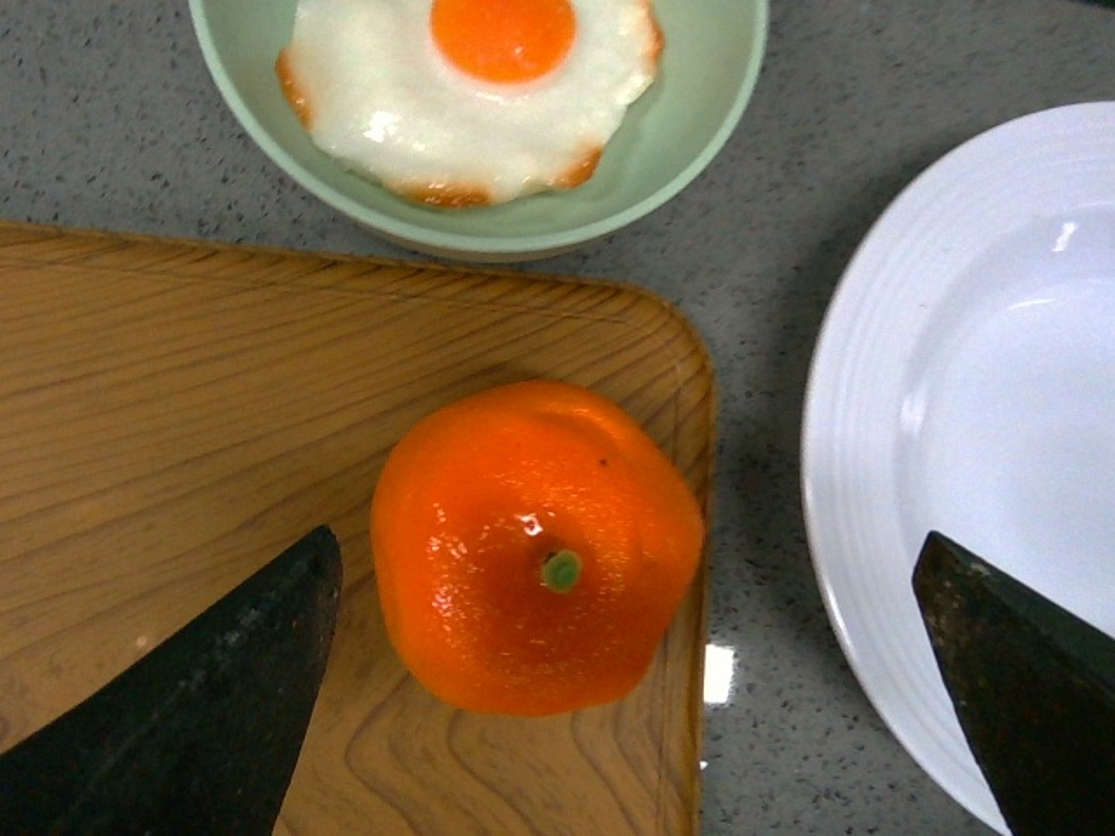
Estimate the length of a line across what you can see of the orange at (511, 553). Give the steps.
Real span ≈ 6.8 cm
Edge pixels: (377, 580), (700, 516)
Span in the image = √((700 - 377)² + (580 - 516)²) = 329 px
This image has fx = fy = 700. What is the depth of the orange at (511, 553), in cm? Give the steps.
Depth = focal length × real span / span in the image = 700 × 6.8 / 329 = 14.5 cm
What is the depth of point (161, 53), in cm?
20.6
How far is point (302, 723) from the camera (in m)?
0.090
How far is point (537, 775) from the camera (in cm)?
18.4
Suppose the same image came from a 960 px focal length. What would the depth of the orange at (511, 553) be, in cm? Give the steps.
Depth = focal length × real span / span in the image = 960 × 6.8 / 329 = 19.8 cm
